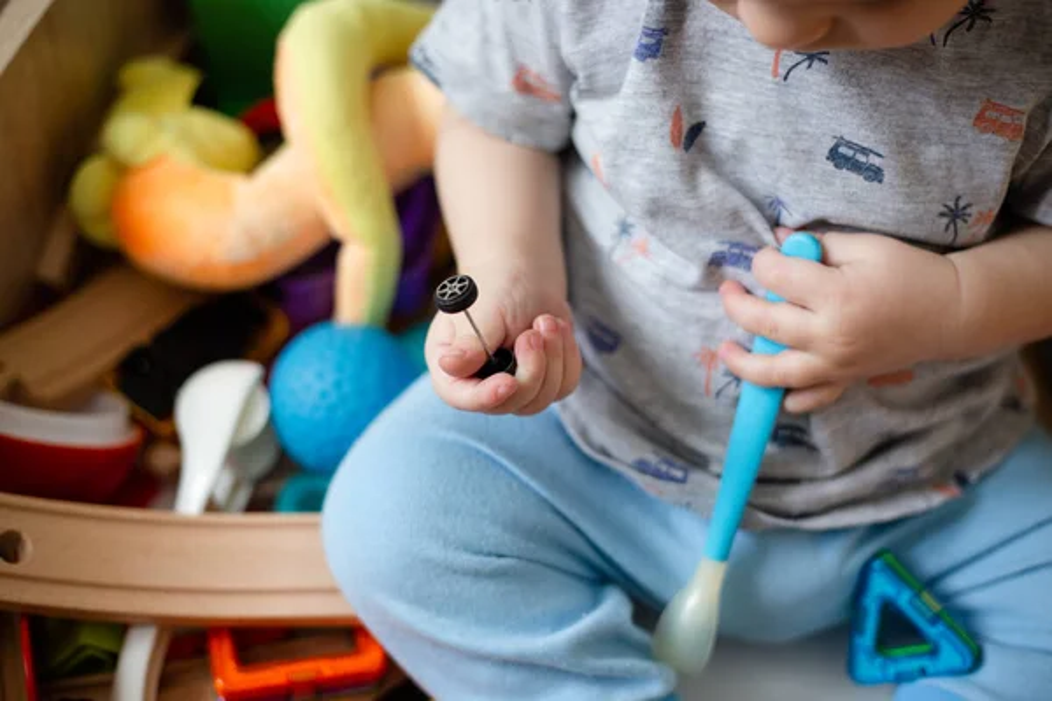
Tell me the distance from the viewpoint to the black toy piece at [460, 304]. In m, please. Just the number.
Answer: 0.506
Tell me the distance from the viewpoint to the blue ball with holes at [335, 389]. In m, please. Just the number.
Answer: 0.699
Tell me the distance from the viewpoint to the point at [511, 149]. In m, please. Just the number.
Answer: 0.635
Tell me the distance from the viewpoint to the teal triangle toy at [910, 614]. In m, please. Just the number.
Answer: 0.626
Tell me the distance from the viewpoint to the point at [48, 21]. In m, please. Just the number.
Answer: 0.719
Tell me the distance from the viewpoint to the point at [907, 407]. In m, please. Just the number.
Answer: 0.625
